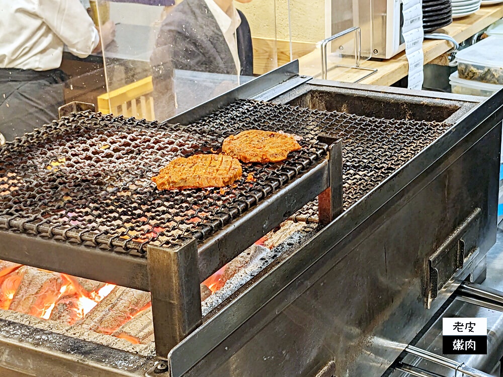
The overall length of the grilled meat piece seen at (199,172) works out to 10.6 cm.
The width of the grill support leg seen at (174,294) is 5.1 cm.
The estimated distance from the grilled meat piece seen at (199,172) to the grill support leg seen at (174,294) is 20.2 cm.
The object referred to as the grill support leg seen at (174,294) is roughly 11.3 cm long.
